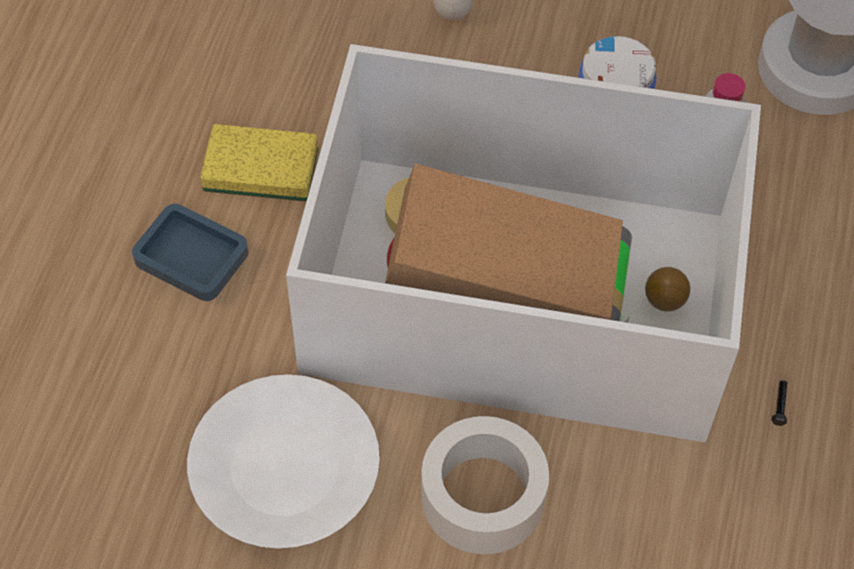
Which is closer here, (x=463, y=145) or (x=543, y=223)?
(x=543, y=223)

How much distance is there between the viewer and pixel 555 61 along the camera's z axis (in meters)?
1.665

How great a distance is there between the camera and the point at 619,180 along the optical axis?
60.51 inches

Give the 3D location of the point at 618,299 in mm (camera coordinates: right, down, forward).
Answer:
(174, 13, 1419)

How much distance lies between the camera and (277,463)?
140.4 cm

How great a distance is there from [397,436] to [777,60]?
57.4cm

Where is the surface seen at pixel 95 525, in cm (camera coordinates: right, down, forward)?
(-29.1, 21.2, 137.4)

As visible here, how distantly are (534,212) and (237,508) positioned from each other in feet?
1.209

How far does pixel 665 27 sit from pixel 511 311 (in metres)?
0.531

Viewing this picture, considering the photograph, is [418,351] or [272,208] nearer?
[418,351]

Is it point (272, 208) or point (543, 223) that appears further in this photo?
point (272, 208)

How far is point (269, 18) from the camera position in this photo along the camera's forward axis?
169.4cm

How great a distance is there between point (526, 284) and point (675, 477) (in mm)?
230

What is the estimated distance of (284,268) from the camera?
152.1 centimetres

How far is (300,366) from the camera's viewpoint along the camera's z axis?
1.445 meters

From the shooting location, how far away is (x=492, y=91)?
145.9 centimetres

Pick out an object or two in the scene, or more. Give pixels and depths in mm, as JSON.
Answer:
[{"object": "box", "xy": [503, 245], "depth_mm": 1355}, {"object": "ball", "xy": [667, 289], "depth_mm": 1462}]

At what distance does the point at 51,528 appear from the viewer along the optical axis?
4.503 feet
